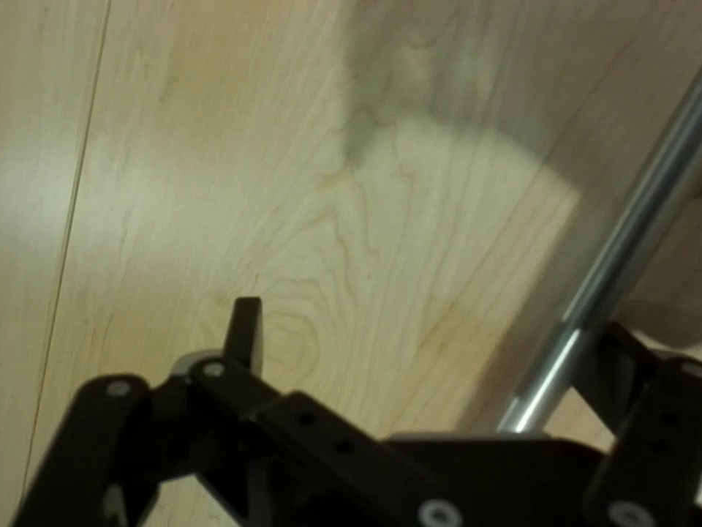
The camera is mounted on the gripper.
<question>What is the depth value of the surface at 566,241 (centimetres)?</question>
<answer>Close to 17.1cm.</answer>
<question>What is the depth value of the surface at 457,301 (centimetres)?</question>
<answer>Close to 19.5cm.</answer>
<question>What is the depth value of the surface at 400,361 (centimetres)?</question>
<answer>Close to 21.1cm.</answer>
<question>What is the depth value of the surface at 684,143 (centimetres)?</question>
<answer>Close to 13.4cm.</answer>
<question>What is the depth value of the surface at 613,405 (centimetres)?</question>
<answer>Close to 13.6cm.</answer>
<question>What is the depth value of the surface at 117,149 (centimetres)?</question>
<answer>Close to 33.6cm.</answer>
